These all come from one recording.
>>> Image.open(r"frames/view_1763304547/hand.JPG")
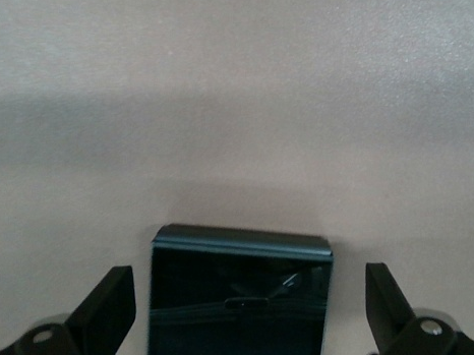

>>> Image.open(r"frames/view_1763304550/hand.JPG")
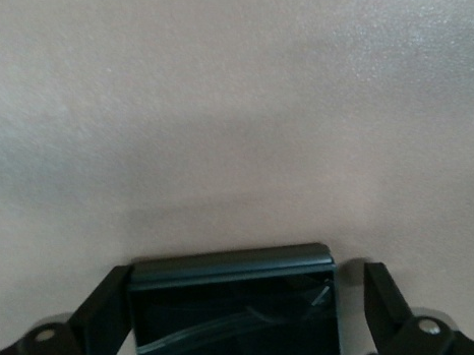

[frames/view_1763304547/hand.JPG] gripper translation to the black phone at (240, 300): Left 4mm, down 10mm and back 5mm
